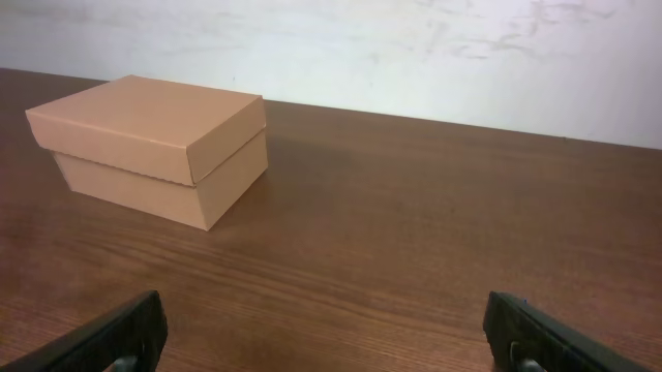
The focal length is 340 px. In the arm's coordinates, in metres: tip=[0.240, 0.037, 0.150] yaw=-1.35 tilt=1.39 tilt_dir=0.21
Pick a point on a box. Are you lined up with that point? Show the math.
Box: pixel (155, 143)
Where the gripper would land if it went straight down: below the image
Offset right in the image ≈ -0.151 m
Offset up in the image ≈ 0.205 m
Image right, in the arm's axes = (cos(yaw), sin(yaw)) = (cos(-1.35), sin(-1.35)) = (0.219, -0.976)
Image up, in the arm's axes = (-sin(yaw), cos(yaw)) = (0.976, 0.219)
Move = offset right × image right + offset up × image up = -0.151 × (0.219, -0.976) + 0.205 × (0.976, 0.219) = (0.167, 0.192) m
Goal = tip + move = (0.240, 0.037) + (0.167, 0.192) = (0.407, 0.229) m
Distance to move = √(0.167² + 0.192²) = 0.254 m
Lined up (within 0.02 m)? 0.254 ≥ 0.02, so no
